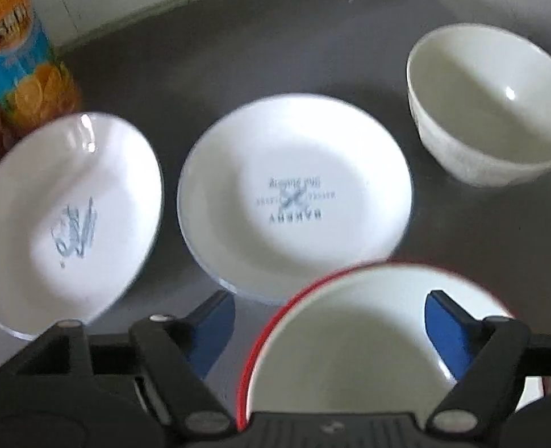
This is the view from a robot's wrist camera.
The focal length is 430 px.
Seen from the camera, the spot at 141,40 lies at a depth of forty-one centimetres.
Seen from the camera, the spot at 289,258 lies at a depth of thirty-one centimetres.
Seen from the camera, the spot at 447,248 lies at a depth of thirty-one centimetres.
